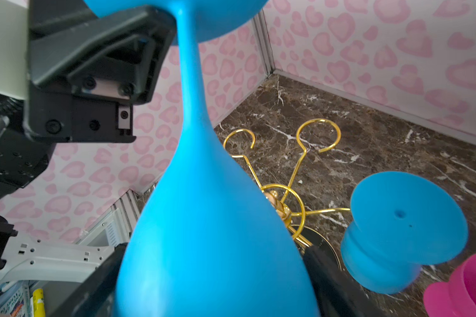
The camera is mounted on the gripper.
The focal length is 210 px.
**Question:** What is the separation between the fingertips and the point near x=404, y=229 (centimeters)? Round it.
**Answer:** 18 centimeters

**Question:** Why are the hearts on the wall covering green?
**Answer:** The hearts on the wall covering are actually pink, not green.

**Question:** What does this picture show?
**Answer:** A black gripper is close to a shiny blue goblet-like object, with a gold wire stand and another blue piece on a dark marbled surface behind it.

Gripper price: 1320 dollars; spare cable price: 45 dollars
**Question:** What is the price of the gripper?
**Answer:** The gripper's price is 1320 dollars.

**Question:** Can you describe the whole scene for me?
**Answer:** A large blue goblet-like object fills the foreground beside black gripper parts. Behind it, a gold looped wire stand and another blue goblet-like object sit on a dark brown marbled surface, with a bit of something bright pink at the right edge. The walls around are covered in a pink heart pattern.

